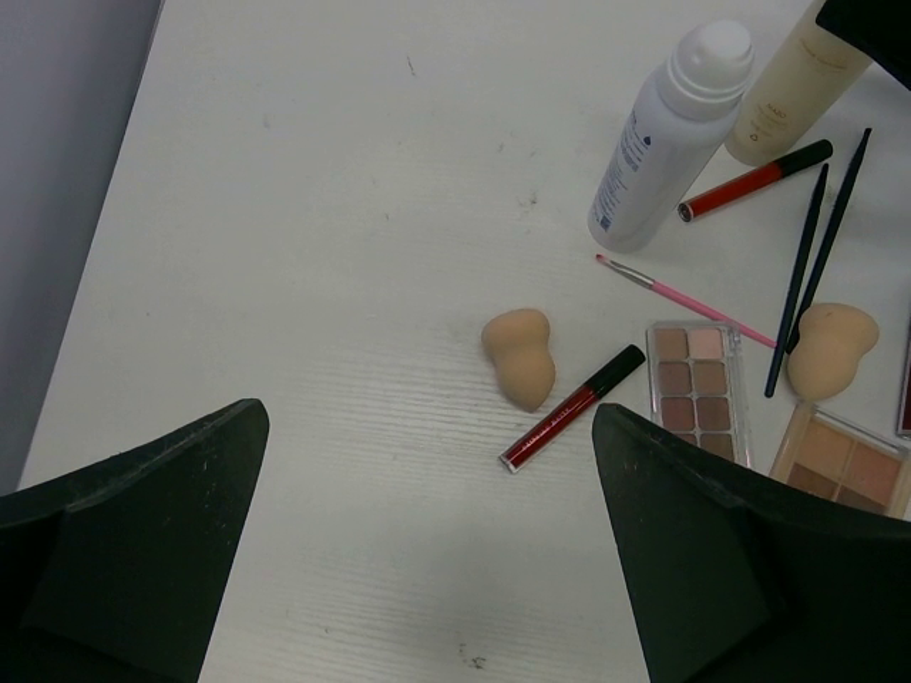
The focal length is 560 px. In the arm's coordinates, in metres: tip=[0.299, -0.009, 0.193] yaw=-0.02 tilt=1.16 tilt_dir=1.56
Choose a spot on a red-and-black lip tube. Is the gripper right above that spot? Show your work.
Red-and-black lip tube: at (574, 407)
Spot straight below the gripper: (448, 464)
Error right in the image ≈ 0.072 m
Error up in the image ≈ 0.031 m
Image right, in the arm's axes = (cos(yaw), sin(yaw)) = (cos(-0.02), sin(-0.02)) = (1.000, -0.020)
Image up, in the arm's axes = (-sin(yaw), cos(yaw)) = (0.020, 1.000)
Move = error right · image right + error up · image up = 0.072 · (1.000, -0.020) + 0.031 · (0.020, 1.000) = (0.073, 0.030) m
New position = tip + move = (0.299, -0.009) + (0.073, 0.030) = (0.372, 0.021) m
Distance to move = √(0.073² + 0.030²) = 0.079 m
Lined up (within 0.02 m)? 0.079 ≥ 0.02, so no
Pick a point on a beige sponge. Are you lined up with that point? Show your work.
Beige sponge: at (517, 357)
Spot straight below the gripper: (448, 464)
Error right in the image ≈ 0.039 m
Error up in the image ≈ 0.056 m
Image right, in the arm's axes = (cos(yaw), sin(yaw)) = (cos(-0.02), sin(-0.02)) = (1.000, -0.020)
Image up, in the arm's axes = (-sin(yaw), cos(yaw)) = (0.020, 1.000)
Move = error right · image right + error up · image up = 0.039 · (1.000, -0.020) + 0.056 · (0.020, 1.000) = (0.040, 0.055) m
New position = tip + move = (0.299, -0.009) + (0.040, 0.055) = (0.339, 0.046) m
Distance to move = √(0.040² + 0.055²) = 0.068 m
Lined up (within 0.02 m)? 0.068 ≥ 0.02, so no
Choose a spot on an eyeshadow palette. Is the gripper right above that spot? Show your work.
Eyeshadow palette: at (692, 393)
Spot straight below the gripper: (448, 464)
Error right in the image ≈ 0.142 m
Error up in the image ≈ 0.040 m
Image right, in the arm's axes = (cos(yaw), sin(yaw)) = (cos(-0.02), sin(-0.02)) = (1.000, -0.020)
Image up, in the arm's axes = (-sin(yaw), cos(yaw)) = (0.020, 1.000)
Move = error right · image right + error up · image up = 0.142 · (1.000, -0.020) + 0.040 · (0.020, 1.000) = (0.143, 0.037) m
New position = tip + move = (0.299, -0.009) + (0.143, 0.037) = (0.442, 0.028) m
Distance to move = √(0.143² + 0.037²) = 0.148 m
Lined up (within 0.02 m)? 0.148 ≥ 0.02, so no
